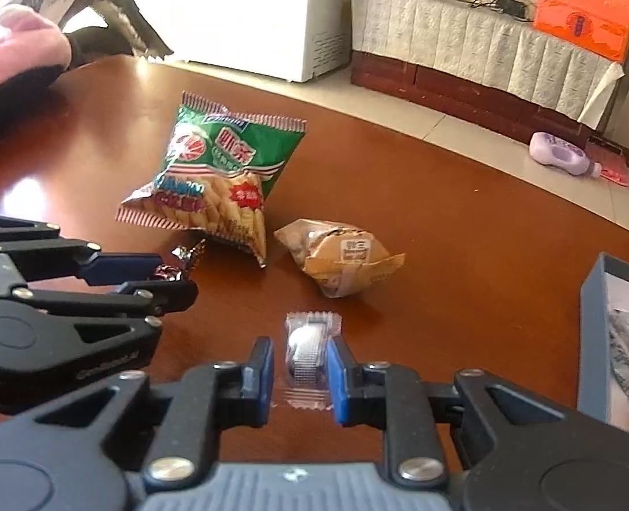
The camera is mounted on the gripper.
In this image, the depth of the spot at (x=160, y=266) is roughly 24cm.
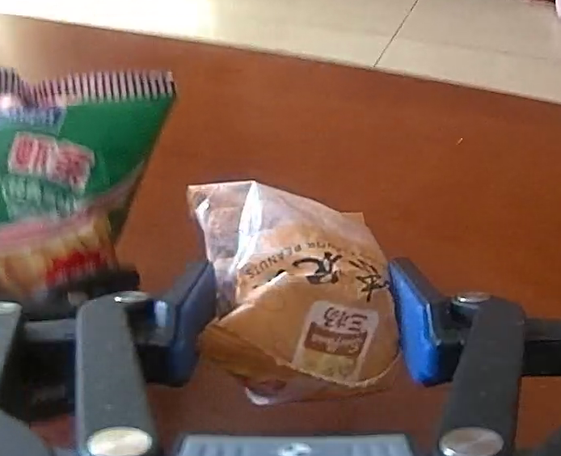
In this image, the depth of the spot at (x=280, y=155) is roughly 37cm.
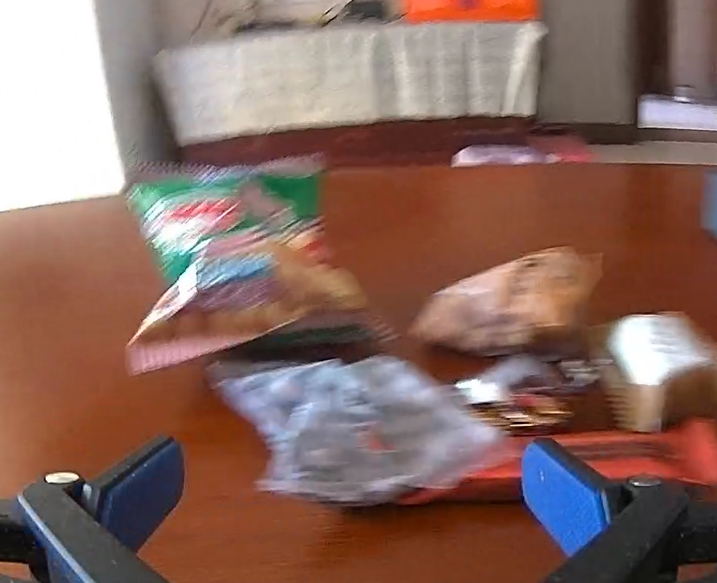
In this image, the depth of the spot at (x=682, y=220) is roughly 39cm.
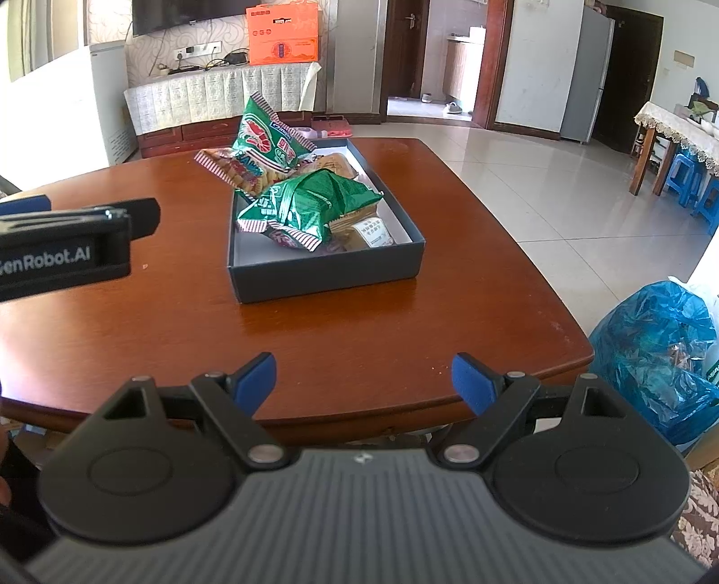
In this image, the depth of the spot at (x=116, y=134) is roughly 155cm.
